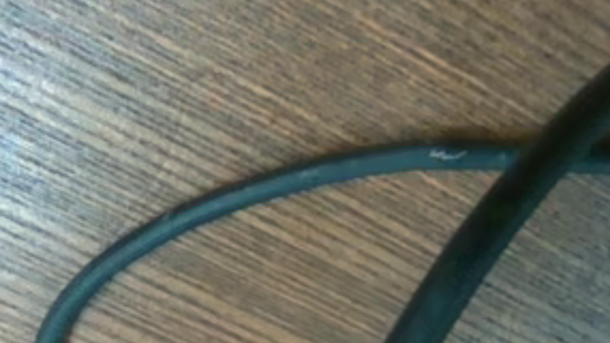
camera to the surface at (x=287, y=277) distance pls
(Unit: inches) approx. 4.3 inches
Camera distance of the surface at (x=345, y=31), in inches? approx. 3.7 inches
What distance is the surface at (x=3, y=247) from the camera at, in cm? approx. 11.2 centimetres
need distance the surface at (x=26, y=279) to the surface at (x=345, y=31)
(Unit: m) approx. 0.066 metres
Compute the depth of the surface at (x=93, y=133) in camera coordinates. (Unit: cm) approx. 10.3 centimetres
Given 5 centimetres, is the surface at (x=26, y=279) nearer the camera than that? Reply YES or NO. NO
